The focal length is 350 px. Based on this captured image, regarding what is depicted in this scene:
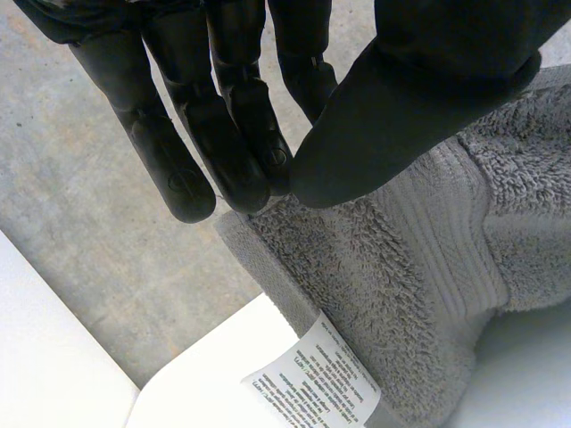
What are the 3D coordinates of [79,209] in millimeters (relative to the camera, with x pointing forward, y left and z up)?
(586, 348, 13)

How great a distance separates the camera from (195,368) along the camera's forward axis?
54.3 cm

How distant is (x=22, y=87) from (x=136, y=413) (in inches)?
21.37

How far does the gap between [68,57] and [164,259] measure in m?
0.370

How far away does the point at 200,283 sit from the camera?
2.076ft

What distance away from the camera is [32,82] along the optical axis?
560mm

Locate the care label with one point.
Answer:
[313, 385]

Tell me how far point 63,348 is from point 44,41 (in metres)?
0.484

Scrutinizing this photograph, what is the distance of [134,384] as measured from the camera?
1.979 ft

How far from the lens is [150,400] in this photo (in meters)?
0.533

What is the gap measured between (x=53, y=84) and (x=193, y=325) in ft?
1.543

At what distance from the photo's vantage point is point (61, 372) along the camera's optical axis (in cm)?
47.5

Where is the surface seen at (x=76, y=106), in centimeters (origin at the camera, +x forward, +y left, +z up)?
(57.4, 34.7, 18.3)

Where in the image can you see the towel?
(427, 294)

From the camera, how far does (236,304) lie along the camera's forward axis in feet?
2.119

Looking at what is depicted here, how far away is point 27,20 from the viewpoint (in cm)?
55.4
